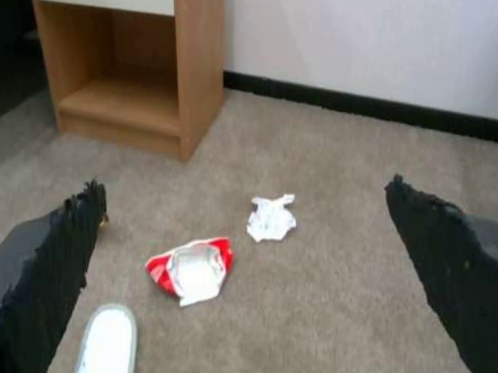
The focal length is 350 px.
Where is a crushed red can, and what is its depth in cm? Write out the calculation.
Pixel: (191, 271)
Endpoints: (159, 286), (232, 258)
Apparent size = √((232 - 159)² + (286 - 258)²) = 78 px
True size ≈ 13.5 cm
Depth = focal length × true size / apparent size = 350 × 13.5 / 78 = 60.6 cm
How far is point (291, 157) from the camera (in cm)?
89.6
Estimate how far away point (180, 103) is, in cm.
82.4
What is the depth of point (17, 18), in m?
0.901
